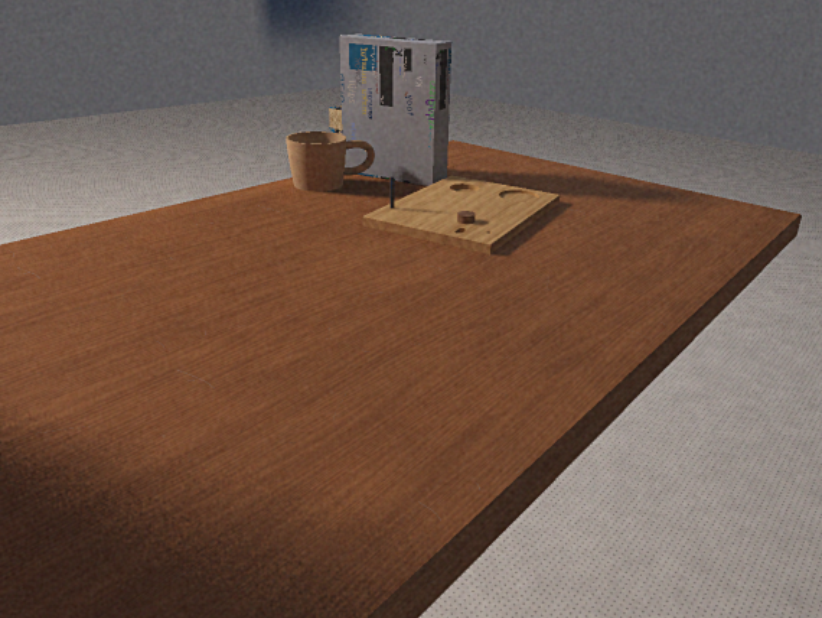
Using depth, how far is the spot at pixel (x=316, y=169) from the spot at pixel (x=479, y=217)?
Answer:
~219 millimeters
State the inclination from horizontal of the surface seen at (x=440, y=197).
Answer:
~0°
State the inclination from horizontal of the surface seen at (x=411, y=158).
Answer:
~90°
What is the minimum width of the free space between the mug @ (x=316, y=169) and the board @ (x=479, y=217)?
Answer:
~87 millimeters
